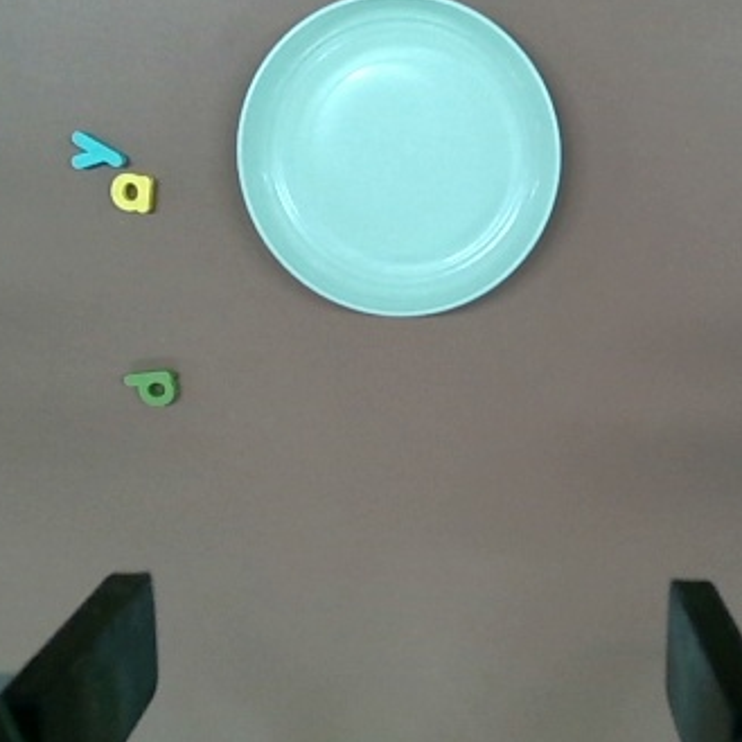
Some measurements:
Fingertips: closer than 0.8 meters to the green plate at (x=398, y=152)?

yes

